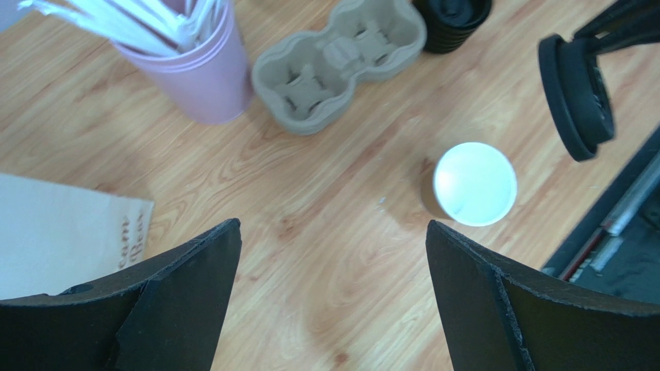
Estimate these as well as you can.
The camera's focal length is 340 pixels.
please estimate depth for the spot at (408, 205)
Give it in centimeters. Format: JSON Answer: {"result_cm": 43.3}
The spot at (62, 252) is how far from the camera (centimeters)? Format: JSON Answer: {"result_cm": 25.9}
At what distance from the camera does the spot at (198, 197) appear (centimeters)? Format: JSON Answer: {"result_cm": 41.3}
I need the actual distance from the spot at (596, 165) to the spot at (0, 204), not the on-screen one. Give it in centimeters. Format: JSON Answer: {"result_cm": 62.9}
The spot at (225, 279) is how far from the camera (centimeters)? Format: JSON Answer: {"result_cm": 12.8}
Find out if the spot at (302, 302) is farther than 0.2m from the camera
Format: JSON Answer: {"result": true}
